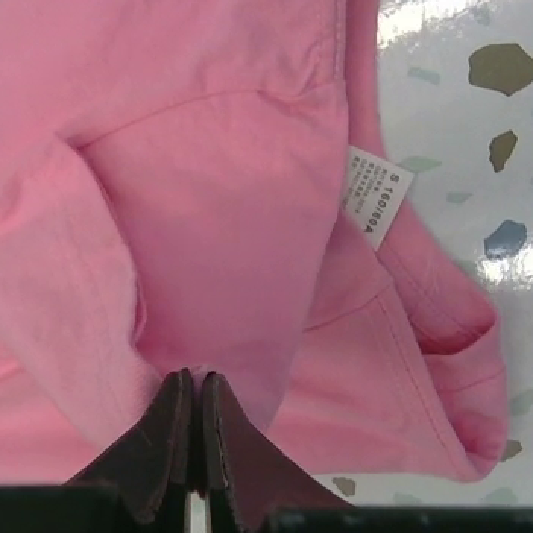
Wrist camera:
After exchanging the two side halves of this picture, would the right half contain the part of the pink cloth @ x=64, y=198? yes
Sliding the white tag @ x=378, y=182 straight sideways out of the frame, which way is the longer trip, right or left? left
